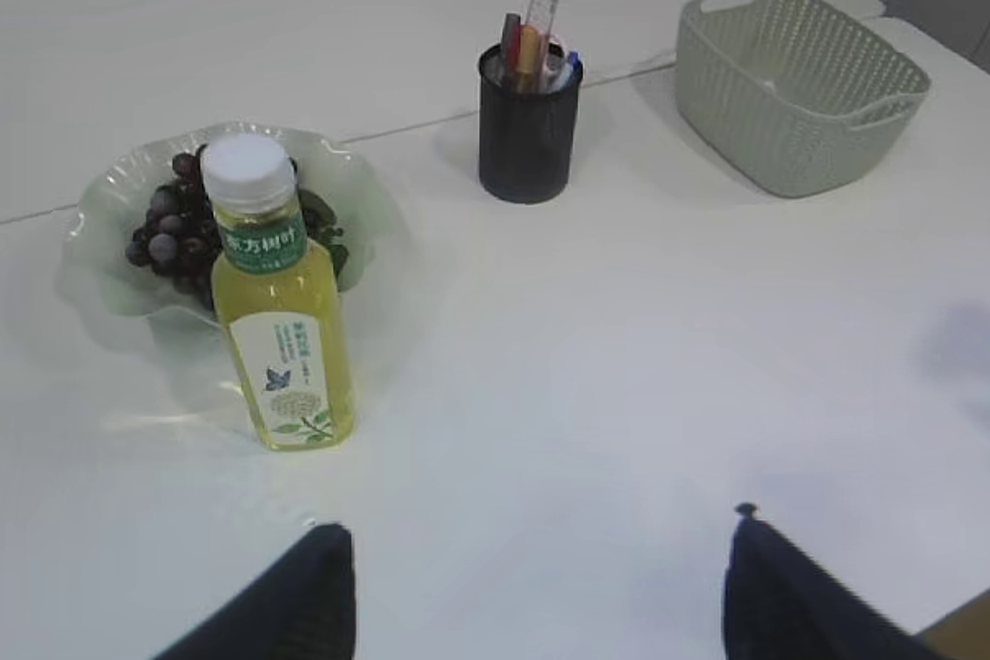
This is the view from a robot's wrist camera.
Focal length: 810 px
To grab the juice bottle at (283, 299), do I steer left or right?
Left.
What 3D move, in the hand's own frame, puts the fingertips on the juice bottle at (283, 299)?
0.129 m left / 0.044 m down / 0.300 m forward.
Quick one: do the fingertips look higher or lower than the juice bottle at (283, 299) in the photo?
Lower.
